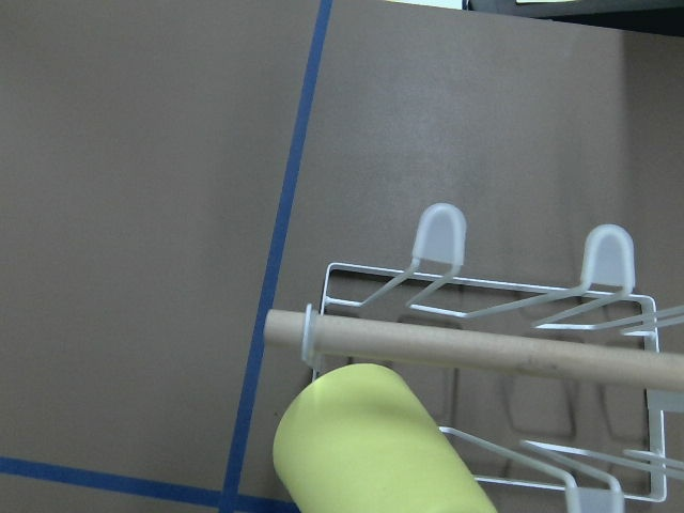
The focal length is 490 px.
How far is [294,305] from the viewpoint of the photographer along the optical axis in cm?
35.0

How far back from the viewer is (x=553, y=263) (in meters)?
0.360

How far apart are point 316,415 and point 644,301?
0.265 meters

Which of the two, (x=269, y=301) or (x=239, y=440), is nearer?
(x=239, y=440)

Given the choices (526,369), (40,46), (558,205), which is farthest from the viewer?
(40,46)

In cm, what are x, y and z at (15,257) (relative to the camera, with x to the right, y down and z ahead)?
(-23.8, 0.1, 35.8)

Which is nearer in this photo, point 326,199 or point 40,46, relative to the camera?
point 326,199

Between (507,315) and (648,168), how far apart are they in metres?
0.166

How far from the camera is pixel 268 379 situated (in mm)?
336

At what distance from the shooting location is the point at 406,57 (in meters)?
0.405

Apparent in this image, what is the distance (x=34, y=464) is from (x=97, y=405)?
0.052m

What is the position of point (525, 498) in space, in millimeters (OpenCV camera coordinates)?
(117, 157, 317)

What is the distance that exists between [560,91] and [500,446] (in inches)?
10.92

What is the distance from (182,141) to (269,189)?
0.080 m

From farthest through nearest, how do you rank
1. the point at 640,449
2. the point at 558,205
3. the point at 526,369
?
1. the point at 558,205
2. the point at 640,449
3. the point at 526,369

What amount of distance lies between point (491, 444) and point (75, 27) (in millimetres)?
456

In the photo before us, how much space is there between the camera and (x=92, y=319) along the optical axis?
0.346 meters

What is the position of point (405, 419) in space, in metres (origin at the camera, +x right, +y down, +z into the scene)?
(0.026, 0.069, 0.206)

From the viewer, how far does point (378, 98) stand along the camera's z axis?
395mm

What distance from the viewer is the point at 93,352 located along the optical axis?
0.340 metres

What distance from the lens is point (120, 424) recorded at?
328 mm

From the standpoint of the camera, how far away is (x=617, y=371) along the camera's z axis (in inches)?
6.66

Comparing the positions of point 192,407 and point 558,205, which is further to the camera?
point 558,205
